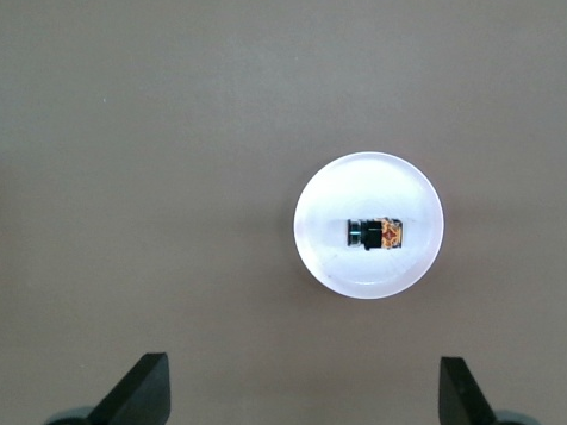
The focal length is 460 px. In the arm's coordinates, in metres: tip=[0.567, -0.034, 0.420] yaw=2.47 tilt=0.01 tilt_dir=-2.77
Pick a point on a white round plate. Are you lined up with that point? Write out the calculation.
White round plate: at (325, 258)
Going straight down, the gripper lands at: (325, 211)
Error right in the picture ≈ -0.001 m
Error up in the picture ≈ -0.061 m
Picture right, in the arm's axes = (cos(yaw), sin(yaw)) = (cos(2.47), sin(2.47)) = (-0.783, 0.622)
Picture up, in the arm's axes = (-sin(yaw), cos(yaw)) = (-0.622, -0.783)
Move = error right × picture right + error up × picture up = -0.001 × (-0.783, 0.622) + (-0.061) × (-0.622, -0.783) = (0.039, 0.047) m
Goal = tip + move = (0.567, -0.034) + (0.039, 0.047) = (0.606, 0.013) m
Distance to move = √(0.039² + 0.047²) = 0.061 m
Lined up (within 0.02 m)? 0.061 ≥ 0.02, so no
